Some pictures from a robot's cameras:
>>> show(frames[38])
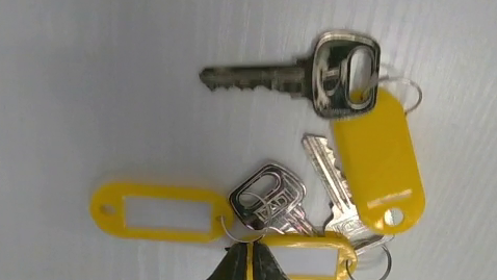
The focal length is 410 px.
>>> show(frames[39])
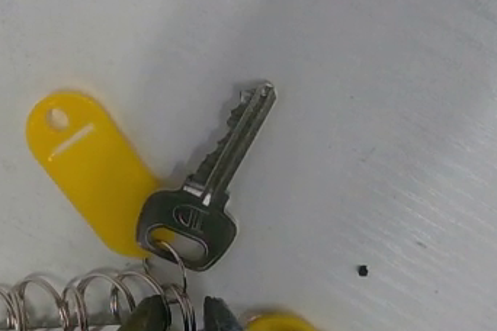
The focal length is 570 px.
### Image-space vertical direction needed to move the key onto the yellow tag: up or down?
up

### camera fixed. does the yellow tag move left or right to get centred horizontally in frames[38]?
left

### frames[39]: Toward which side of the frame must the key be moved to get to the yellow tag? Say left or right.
left

